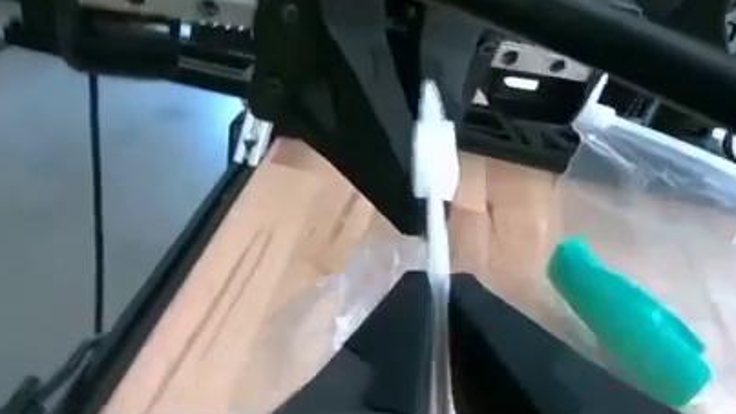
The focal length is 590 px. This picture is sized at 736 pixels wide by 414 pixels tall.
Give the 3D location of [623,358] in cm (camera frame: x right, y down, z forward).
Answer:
(14.9, 8.8, 33.9)

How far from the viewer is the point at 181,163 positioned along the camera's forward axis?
1744mm

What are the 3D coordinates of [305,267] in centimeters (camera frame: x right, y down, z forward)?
(-4.0, 3.9, 38.3)

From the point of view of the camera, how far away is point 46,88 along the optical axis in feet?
6.47

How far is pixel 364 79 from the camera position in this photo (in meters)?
0.15

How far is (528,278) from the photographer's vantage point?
41.5cm

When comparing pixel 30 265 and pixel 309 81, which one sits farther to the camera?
pixel 30 265

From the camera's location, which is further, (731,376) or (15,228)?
(15,228)

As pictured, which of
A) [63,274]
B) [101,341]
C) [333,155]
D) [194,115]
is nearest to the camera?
[333,155]

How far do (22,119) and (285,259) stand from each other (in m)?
1.75

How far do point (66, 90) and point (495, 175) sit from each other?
187.4cm

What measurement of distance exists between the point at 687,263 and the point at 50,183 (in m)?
1.55

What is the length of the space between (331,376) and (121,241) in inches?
58.54

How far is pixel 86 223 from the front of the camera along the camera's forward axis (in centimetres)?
146.4

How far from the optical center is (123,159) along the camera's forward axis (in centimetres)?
171.5

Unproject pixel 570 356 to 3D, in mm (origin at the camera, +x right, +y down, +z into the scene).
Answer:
(25, 19, 73)

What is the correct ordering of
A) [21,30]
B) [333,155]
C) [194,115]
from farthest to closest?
[194,115] → [21,30] → [333,155]

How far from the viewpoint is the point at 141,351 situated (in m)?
0.31

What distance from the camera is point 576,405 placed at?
60 millimetres

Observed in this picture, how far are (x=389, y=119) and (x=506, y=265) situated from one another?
0.982 feet

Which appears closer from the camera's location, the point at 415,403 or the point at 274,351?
the point at 415,403

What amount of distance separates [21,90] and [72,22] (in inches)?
81.17

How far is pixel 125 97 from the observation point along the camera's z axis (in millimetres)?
2007
